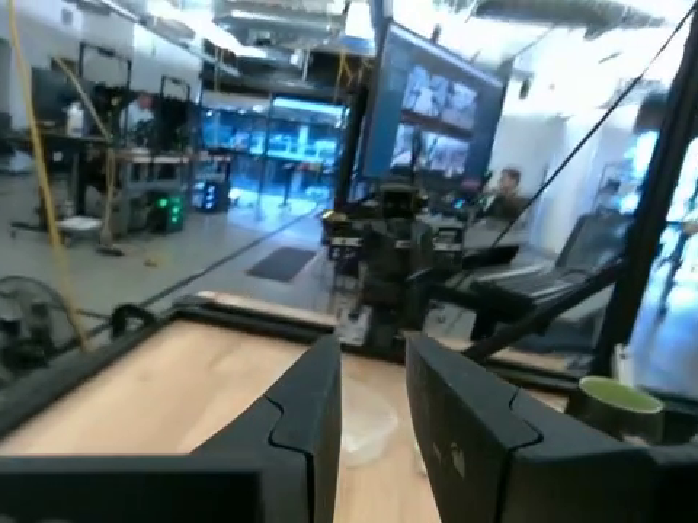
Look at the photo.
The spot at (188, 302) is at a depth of 85.4 cm.
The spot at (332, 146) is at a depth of 595.5 cm.
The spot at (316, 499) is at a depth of 6.2 cm.
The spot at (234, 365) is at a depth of 68.9 cm.
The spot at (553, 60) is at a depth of 509.7 cm.
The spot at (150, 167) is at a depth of 522.5 cm.
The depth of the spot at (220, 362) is 69.0 cm.
